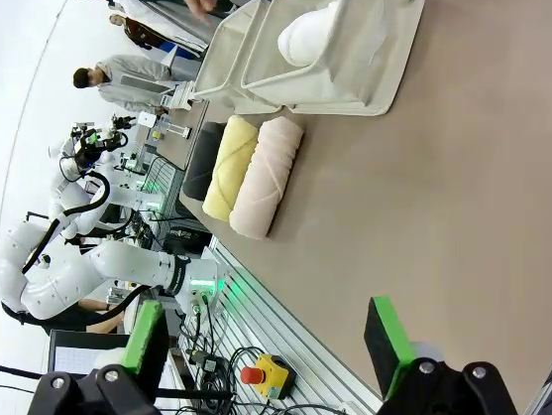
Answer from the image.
<question>How far off is the spot at pixel (252,172) from whoever took this picture?</question>
<answer>Approx. 631 mm</answer>
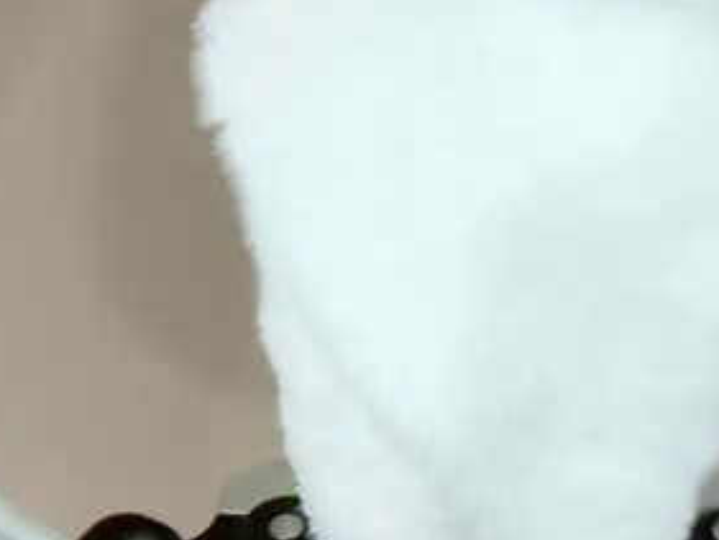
<question>How far off is the spot at pixel (692,369) from whoever took this picture?</question>
<answer>Approx. 93 mm</answer>
